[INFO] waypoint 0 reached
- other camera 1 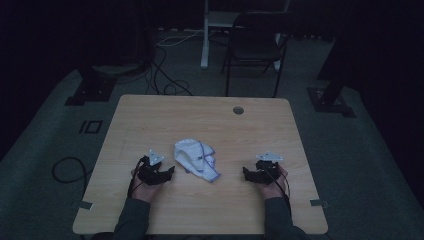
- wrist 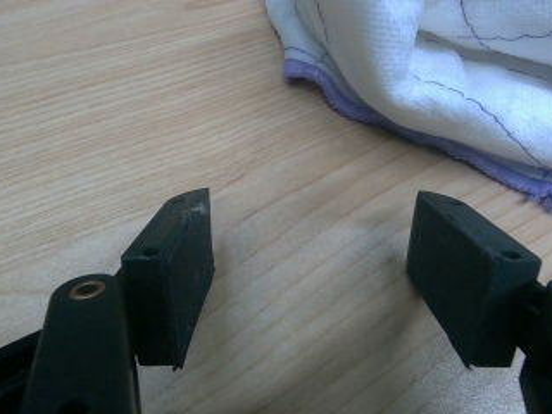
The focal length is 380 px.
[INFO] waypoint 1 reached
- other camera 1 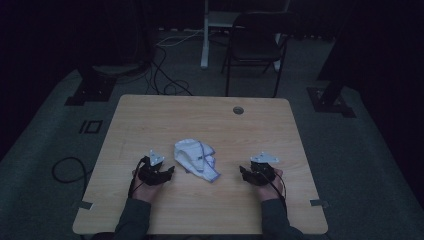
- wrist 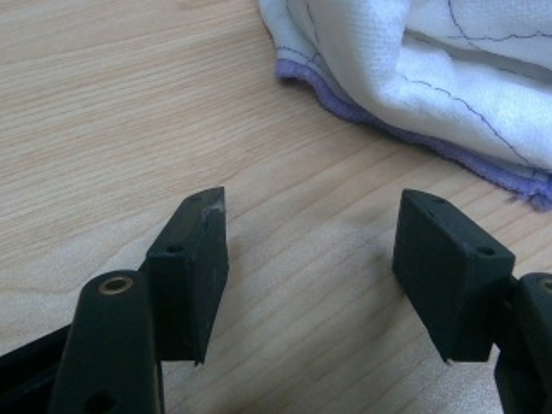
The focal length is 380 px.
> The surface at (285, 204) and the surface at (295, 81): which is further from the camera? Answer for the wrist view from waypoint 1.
The surface at (295, 81)
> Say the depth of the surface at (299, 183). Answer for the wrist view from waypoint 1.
12 cm
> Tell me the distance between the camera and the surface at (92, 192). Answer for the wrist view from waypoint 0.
12 cm
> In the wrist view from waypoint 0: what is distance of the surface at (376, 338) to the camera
10 cm
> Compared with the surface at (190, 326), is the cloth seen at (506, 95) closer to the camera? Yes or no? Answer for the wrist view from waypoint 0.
No
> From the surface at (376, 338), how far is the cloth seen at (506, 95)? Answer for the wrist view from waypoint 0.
7 cm
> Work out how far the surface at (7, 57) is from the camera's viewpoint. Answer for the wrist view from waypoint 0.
15 cm
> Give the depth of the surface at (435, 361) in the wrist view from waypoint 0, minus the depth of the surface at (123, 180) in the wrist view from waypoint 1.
-3 cm
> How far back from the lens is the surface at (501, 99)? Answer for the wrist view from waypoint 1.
10 cm
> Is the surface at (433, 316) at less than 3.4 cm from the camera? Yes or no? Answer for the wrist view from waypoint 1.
No
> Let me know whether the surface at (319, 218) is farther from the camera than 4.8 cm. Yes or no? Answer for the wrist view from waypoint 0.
Yes
